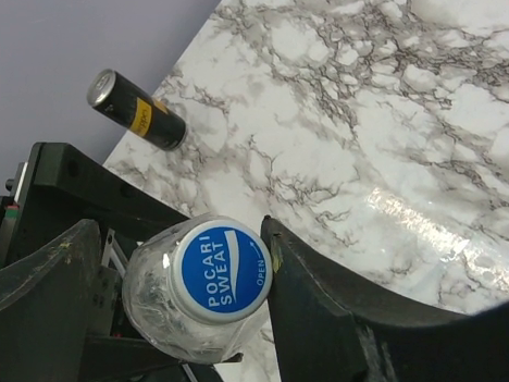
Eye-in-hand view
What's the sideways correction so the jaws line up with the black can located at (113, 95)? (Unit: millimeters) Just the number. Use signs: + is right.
-93
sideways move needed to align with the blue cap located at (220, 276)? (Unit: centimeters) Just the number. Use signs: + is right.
+1.3
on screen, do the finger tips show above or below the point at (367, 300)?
above
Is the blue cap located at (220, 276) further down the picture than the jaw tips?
yes
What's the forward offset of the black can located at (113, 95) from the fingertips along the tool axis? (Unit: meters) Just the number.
0.337
